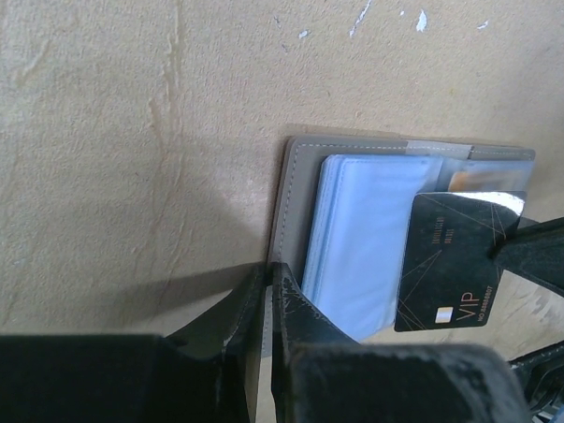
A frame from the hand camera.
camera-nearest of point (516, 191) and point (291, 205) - Point (291, 205).
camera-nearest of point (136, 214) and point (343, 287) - Point (136, 214).
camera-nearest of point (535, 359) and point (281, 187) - Point (281, 187).
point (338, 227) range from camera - 0.147 meters.
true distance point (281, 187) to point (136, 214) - 0.052 meters.
